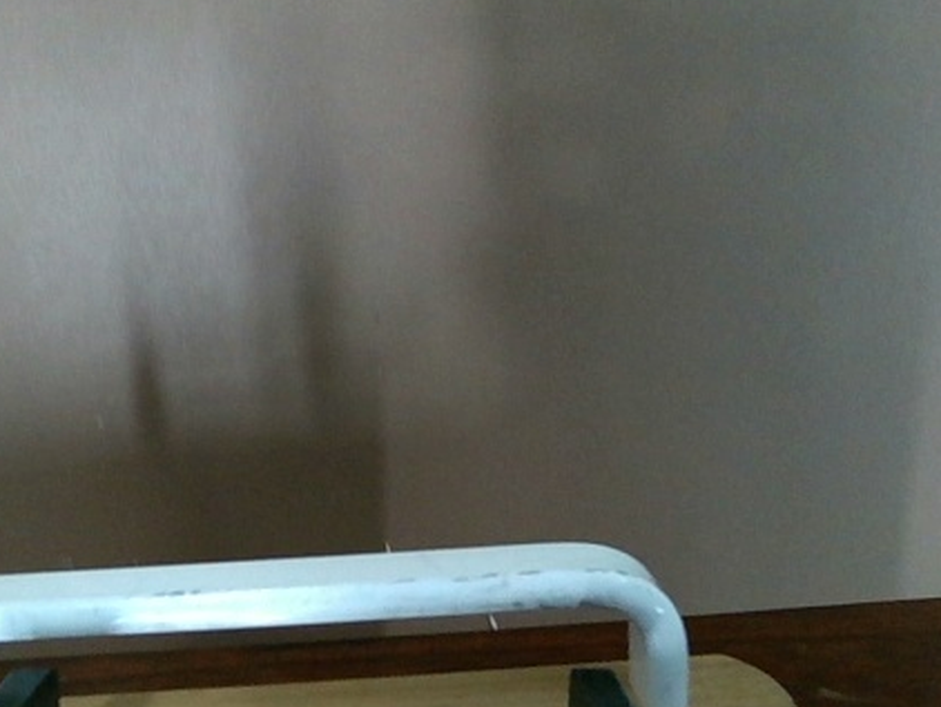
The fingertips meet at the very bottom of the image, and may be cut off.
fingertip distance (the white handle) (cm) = 3
